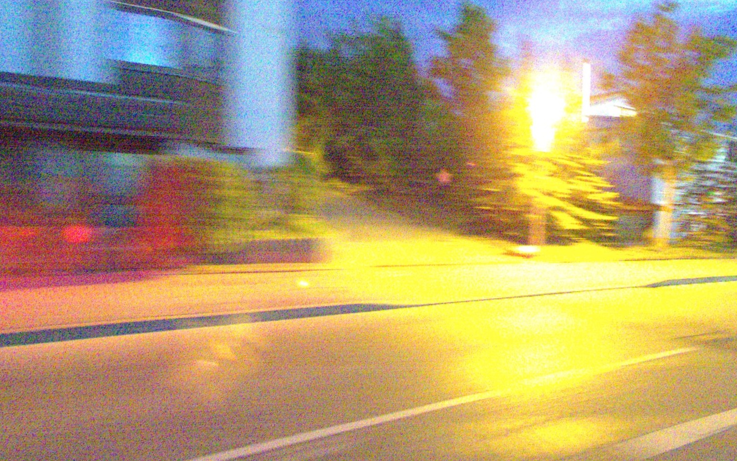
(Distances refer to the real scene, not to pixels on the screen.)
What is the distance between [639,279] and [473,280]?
4281 millimetres

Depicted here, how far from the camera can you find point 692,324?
7363 mm

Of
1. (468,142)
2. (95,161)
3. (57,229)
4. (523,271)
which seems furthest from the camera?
(468,142)

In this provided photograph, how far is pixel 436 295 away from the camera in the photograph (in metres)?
9.10

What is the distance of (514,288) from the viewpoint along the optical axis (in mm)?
10129

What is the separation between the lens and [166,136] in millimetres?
10056

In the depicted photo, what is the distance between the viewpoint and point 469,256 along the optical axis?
13364mm

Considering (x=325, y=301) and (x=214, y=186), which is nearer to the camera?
(x=325, y=301)

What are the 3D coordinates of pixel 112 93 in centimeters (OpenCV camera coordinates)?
(-509, -263, 1041)

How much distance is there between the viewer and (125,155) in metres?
11.3

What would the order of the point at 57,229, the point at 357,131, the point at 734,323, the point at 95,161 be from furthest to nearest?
the point at 357,131 → the point at 95,161 → the point at 57,229 → the point at 734,323

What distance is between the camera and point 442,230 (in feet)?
55.8

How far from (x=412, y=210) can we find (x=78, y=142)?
11.9 metres

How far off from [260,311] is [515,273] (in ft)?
22.0

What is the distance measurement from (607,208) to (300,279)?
12.3 meters

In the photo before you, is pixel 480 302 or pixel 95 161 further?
pixel 95 161

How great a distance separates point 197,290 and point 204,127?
4.51 meters

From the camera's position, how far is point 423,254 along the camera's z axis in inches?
518

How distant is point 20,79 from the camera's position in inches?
384

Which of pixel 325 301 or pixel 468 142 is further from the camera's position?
pixel 468 142

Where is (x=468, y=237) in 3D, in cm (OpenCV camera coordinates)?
(315, 21, 1586)

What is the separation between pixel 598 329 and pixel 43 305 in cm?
735

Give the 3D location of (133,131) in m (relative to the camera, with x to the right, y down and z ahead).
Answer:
(-4.42, -1.79, 9.86)
